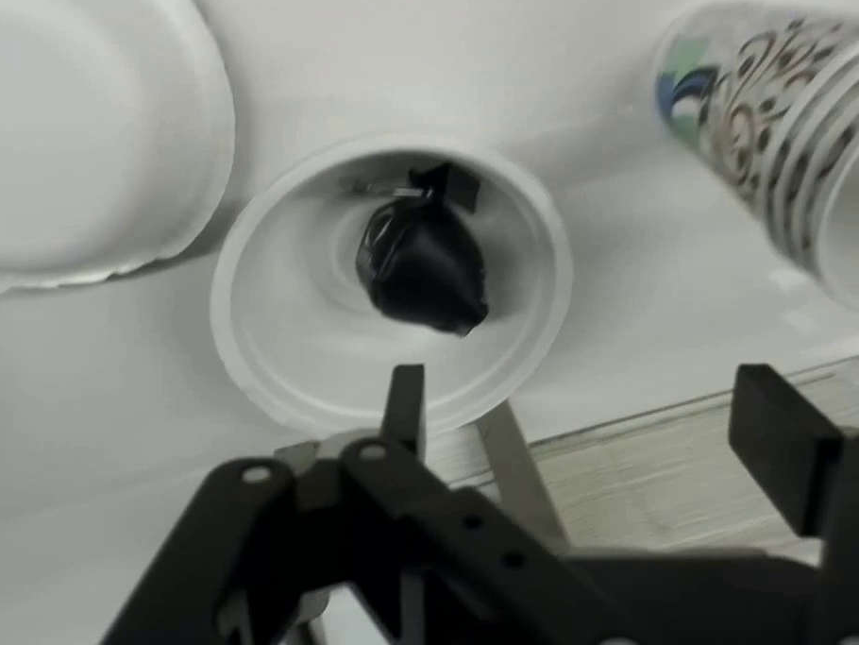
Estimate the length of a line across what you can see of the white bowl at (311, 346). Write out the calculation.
Actual size ≈ 15.6 cm
Opposite edges: (214, 287), (571, 281)
Size in pixels = √((571 − 214)² + (287 − 281)²) = 357 px
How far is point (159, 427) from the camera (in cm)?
36.2
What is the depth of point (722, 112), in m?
0.238
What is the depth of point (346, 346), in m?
0.351
